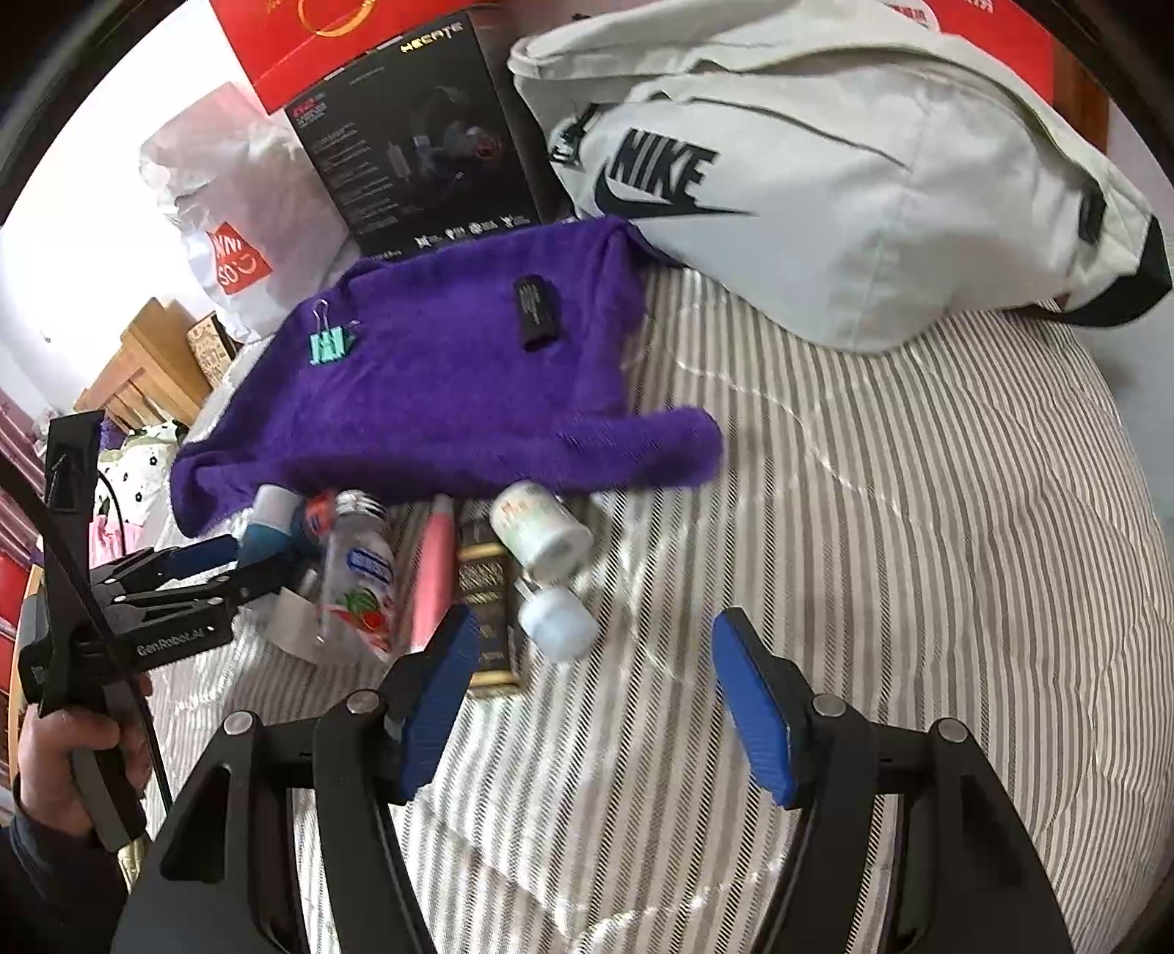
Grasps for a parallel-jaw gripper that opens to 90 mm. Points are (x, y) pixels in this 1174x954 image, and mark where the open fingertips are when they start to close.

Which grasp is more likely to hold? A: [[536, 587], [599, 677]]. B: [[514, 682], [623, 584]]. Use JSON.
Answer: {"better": "B", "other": "blocked"}

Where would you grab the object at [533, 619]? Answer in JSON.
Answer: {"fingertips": [[519, 665], [612, 594]]}

